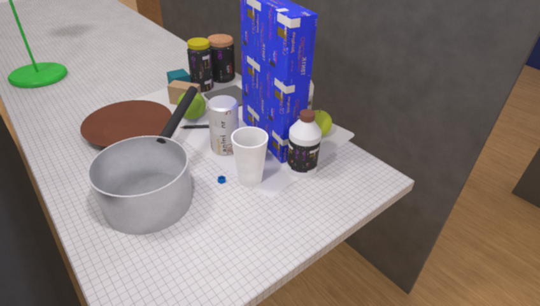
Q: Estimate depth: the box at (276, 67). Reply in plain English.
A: The depth of the box at (276, 67) is 678 mm.
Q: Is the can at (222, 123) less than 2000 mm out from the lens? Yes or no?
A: Yes.
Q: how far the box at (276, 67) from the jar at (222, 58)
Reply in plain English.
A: distance from the box at (276, 67) to the jar at (222, 58) is roughly 399 mm
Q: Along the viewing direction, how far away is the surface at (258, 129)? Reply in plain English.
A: In this image, the depth of the surface at (258, 129) is roughly 693 mm.
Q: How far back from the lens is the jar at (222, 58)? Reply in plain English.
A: Judging by eye, the jar at (222, 58) is 1029 mm from the camera.
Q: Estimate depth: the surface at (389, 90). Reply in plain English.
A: Looking through the camera, the surface at (389, 90) is about 1107 mm away.
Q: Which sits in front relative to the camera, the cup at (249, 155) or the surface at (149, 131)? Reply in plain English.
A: Between the surface at (149, 131) and the cup at (249, 155), the nearer to the camera turns out to be the cup at (249, 155).
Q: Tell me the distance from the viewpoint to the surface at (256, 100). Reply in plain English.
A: The camera sees the surface at (256, 100) at a depth of 803 mm.
